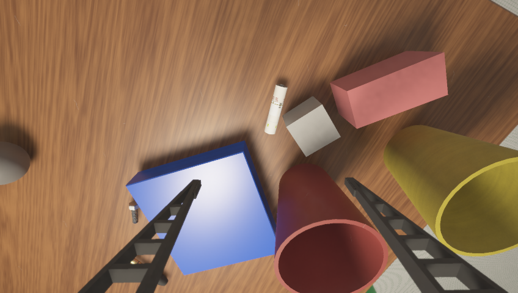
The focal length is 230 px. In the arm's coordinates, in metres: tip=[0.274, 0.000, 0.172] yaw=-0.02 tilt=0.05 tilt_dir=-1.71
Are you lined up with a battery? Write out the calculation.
Battery: pixel (275, 108)
Going straight down, the gripper lands at: (267, 136)
Gap right in the picture ≈ 0.006 m
Gap up in the picture ≈ 0.029 m
Picture right, in the arm's axes = (cos(yaw), sin(yaw)) = (cos(-0.02), sin(-0.02)) = (1.000, -0.020)
Picture up, in the arm's axes = (-sin(yaw), cos(yaw)) = (0.020, 1.000)
Move = gap right × picture right + gap up × picture up = 0.006 × (1.000, -0.020) + 0.029 × (0.020, 1.000) = (0.007, 0.029) m
Goal = tip + move = (0.274, 0.000) + (0.007, 0.029) = (0.281, 0.029) m
Distance to move = √(0.007² + 0.029²) = 0.030 m
Lined up (within 0.02 m)? 0.030 ≥ 0.02, so no
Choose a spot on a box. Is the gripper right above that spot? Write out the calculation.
Box: pixel (217, 210)
Going straight down, the gripper lands at: (267, 136)
Gap right in the picture ≈ -0.050 m
Gap up in the picture ≈ -0.068 m
Picture right, in the arm's axes = (cos(yaw), sin(yaw)) = (cos(-0.02), sin(-0.02)) = (1.000, -0.020)
Picture up, in the arm's axes = (-sin(yaw), cos(yaw)) = (0.020, 1.000)
Move = gap right × picture right + gap up × picture up = -0.050 × (1.000, -0.020) + (-0.068) × (0.020, 1.000) = (-0.051, -0.067) m
Goal = tip + move = (0.274, 0.000) + (-0.051, -0.067) = (0.223, -0.067) m
Distance to move = √((-0.051)² + (-0.067)²) = 0.084 m
Lined up (within 0.02 m)? 0.084 ≥ 0.02, so no
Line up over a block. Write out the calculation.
Block: pixel (310, 126)
Going straight down, the gripper lands at: (267, 136)
Gap right in the picture ≈ 0.033 m
Gap up in the picture ≈ 0.021 m
Picture right, in the arm's axes = (cos(yaw), sin(yaw)) = (cos(-0.02), sin(-0.02)) = (1.000, -0.020)
Picture up, in the arm's axes = (-sin(yaw), cos(yaw)) = (0.020, 1.000)
Move = gap right × picture right + gap up × picture up = 0.033 × (1.000, -0.020) + 0.021 × (0.020, 1.000) = (0.033, 0.020) m
Goal = tip + move = (0.274, 0.000) + (0.033, 0.020) = (0.307, 0.020) m
Distance to move = √(0.033² + 0.020²) = 0.039 m
Lined up to begin with (within 0.02 m)? 0.039 ≥ 0.02, so no
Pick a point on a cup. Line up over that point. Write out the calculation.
Cup: pixel (324, 245)
Going straight down, the gripper lands at: (267, 136)
Gap right in the picture ≈ 0.051 m
Gap up in the picture ≈ -0.086 m
Picture right, in the arm's axes = (cos(yaw), sin(yaw)) = (cos(-0.02), sin(-0.02)) = (1.000, -0.020)
Picture up, in the arm's axes = (-sin(yaw), cos(yaw)) = (0.020, 1.000)
Move = gap right × picture right + gap up × picture up = 0.051 × (1.000, -0.020) + (-0.086) × (0.020, 1.000) = (0.049, -0.087) m
Goal = tip + move = (0.274, 0.000) + (0.049, -0.087) = (0.323, -0.087) m
Distance to move = √(0.049² + (-0.087)²) = 0.100 m
Lined up to begin with (within 0.02 m)? 0.100 ≥ 0.02, so no
